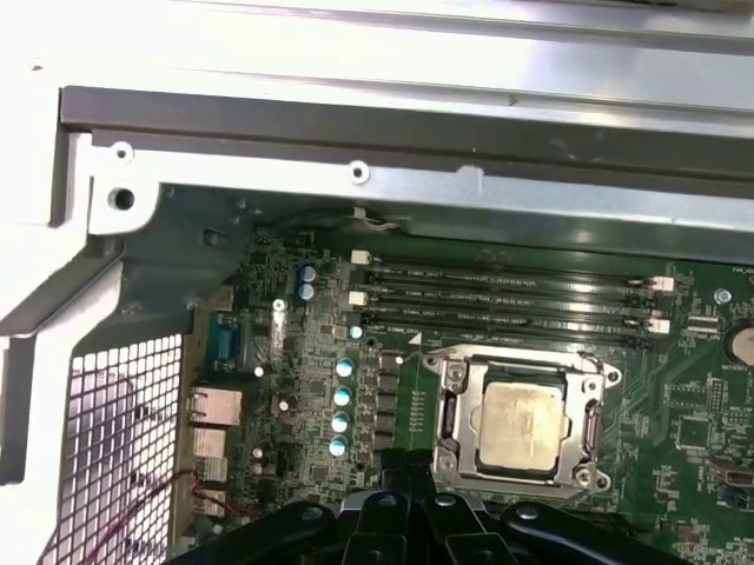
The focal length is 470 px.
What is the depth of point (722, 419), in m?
0.240
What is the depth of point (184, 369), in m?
0.214
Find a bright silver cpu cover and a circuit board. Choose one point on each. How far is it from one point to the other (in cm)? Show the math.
Bright silver cpu cover: pixel (455, 414), depth ≈ 23.8 cm
Circuit board: pixel (695, 389), depth ≈ 24.0 cm
Offset in the image plane ≈ 12.6 cm
Depth offset = 24.0 − 23.8 = 0.2 cm
Total distance = √(offset in the image plane² + depth offset²) = √(12.6² + 0.2²) = 12.6 cm
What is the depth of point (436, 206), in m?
0.097
